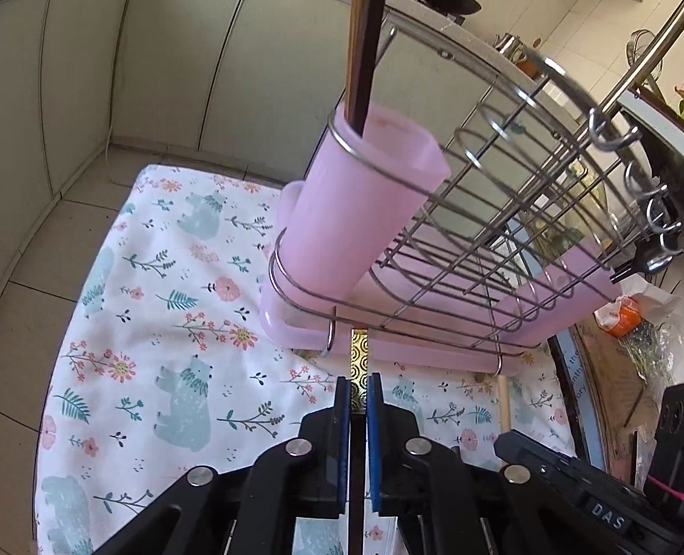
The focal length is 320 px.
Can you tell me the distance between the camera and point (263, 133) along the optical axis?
97.0 centimetres

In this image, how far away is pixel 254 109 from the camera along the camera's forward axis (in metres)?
0.90

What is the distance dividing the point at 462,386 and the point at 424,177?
0.23 metres

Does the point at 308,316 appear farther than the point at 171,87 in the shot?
No

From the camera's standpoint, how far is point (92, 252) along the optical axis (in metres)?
0.68

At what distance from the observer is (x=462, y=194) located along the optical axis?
3.785 feet

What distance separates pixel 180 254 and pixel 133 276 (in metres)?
0.04

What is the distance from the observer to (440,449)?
0.08 metres

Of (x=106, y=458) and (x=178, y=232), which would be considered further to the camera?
(x=178, y=232)

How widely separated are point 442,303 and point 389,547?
0.21m

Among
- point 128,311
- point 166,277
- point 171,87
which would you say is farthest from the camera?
point 171,87

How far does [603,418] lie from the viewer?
0.32 m

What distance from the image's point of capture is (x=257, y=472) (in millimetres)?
67

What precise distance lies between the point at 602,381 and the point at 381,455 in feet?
1.63

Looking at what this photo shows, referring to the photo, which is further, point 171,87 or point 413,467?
point 171,87

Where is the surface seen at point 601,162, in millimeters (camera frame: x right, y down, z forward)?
(856, -411, 754)

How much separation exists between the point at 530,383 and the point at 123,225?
466 mm

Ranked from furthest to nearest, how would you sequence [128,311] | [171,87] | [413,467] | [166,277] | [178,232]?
[171,87], [178,232], [166,277], [128,311], [413,467]

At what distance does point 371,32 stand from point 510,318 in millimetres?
265

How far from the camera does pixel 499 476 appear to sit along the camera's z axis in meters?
0.06

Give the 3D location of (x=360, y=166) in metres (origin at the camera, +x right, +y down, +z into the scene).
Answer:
(0.007, -0.047, 0.129)

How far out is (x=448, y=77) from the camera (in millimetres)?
802

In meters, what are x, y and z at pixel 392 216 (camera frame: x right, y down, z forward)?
(0.024, -0.030, 0.152)
